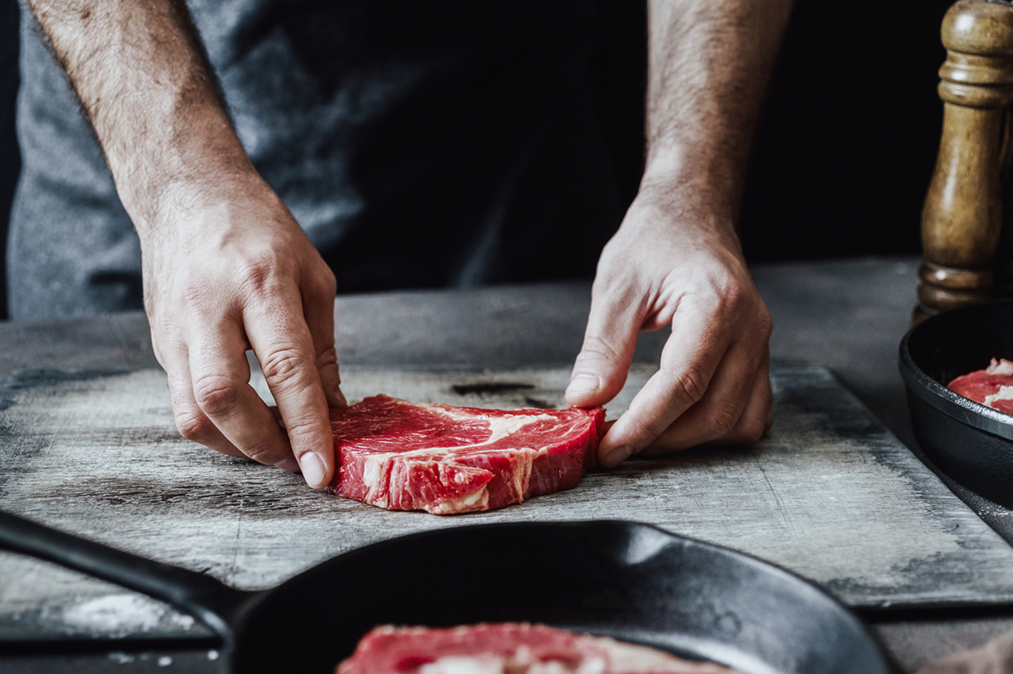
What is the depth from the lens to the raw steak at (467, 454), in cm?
85.7
